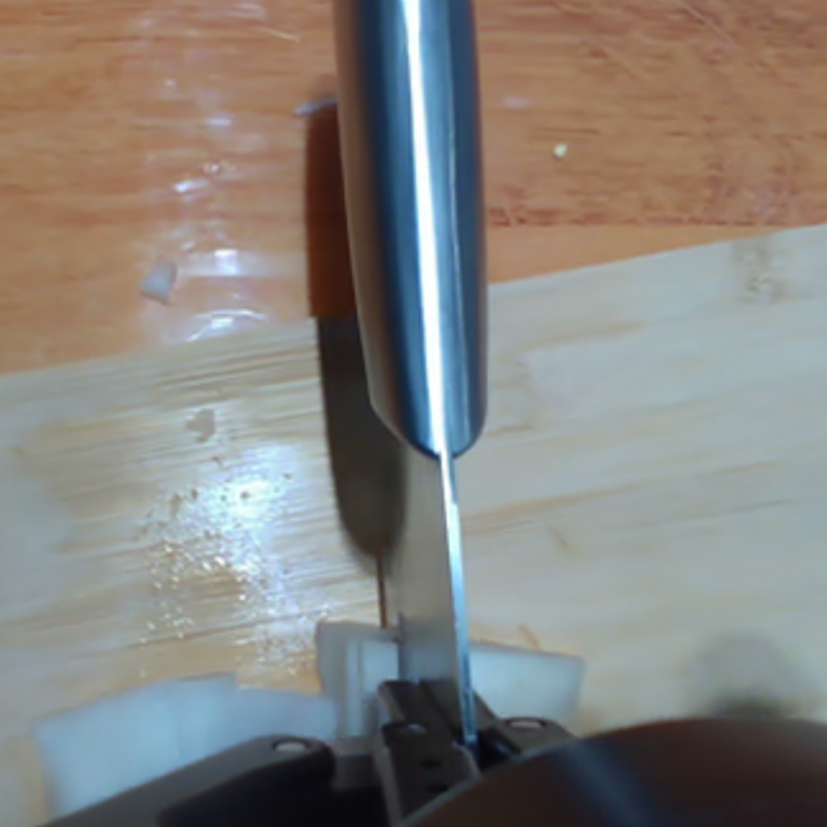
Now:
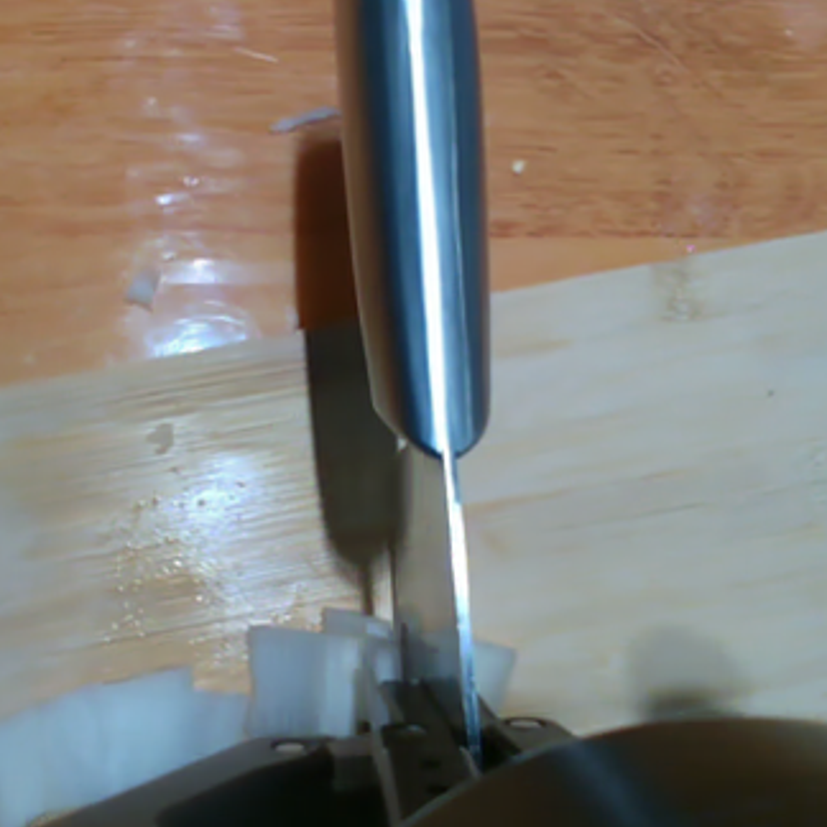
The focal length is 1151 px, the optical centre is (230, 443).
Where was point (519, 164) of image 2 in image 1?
[561, 148]
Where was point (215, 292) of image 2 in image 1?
[238, 284]
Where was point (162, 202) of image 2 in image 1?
[180, 190]
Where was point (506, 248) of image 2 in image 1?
[548, 236]
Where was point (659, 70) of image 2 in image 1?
[711, 46]
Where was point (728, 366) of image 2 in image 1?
[791, 360]
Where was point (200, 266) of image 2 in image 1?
[222, 257]
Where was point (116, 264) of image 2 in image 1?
[131, 255]
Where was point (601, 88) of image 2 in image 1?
[648, 66]
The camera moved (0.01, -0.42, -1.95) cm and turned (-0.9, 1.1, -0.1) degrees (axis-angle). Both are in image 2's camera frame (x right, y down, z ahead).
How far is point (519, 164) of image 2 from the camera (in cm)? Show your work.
Match in image 1: (561, 148)
Lens distortion: small
Corrected for the turn = (561, 148) rotated by (0.9, -1.1, 0.1) degrees = (539, 131)
Disparity in y = 131 - 164 = -33 px
Pixels from centre = 131 - 443 = -312 px
Depth = (focal length * move down - pixels from centre * move ahead) / disparity = (1151 * (-0.42) - (-312) * (-1.95)) / (-33) = (-483.42 - 608.4) / (-33) = -1091.82 / (-33) = 33.1 cm
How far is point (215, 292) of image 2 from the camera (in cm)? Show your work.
Match in image 1: (238, 284)
Lens distortion: small
Corrected for the turn = (238, 284) rotated by (0.9, -1.1, 0.1) degrees = (216, 266)
Disparity in y = 266 - 292 = -26 px
Pixels from centre = 266 - 443 = -177 px
Depth = (focal length * move down - pixels from centre * move ahead) / disparity = (1151 * (-0.42) - (-177) * (-1.95)) / (-26) = (-483.42 - 345.15) / (-26) = -828.57 / (-26) = 31.9 cm
